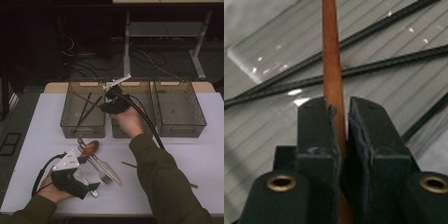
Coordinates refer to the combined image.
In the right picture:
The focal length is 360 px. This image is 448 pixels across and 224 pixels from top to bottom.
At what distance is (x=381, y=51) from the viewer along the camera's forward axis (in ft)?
0.83

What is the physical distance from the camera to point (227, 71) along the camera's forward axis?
0.25 m

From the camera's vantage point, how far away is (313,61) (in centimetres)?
24.9

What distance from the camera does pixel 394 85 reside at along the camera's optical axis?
0.24 m

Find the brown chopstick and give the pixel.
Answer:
(330, 43)

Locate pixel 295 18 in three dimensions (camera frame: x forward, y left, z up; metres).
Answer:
(0.272, 0.032, 0.072)

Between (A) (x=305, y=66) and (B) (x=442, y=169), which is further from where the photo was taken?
(A) (x=305, y=66)

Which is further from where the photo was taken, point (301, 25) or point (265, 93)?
point (301, 25)

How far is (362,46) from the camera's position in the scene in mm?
257

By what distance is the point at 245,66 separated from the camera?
0.820 feet

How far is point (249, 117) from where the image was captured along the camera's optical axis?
0.755 feet

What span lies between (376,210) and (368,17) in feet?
0.71

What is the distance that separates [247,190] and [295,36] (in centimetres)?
11.8

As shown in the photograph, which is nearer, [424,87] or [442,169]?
[442,169]

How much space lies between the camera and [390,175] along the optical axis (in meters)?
0.07

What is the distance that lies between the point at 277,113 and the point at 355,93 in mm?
53

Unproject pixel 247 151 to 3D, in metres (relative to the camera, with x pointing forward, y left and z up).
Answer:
(0.219, 0.055, -0.024)

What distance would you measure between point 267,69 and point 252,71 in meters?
0.01
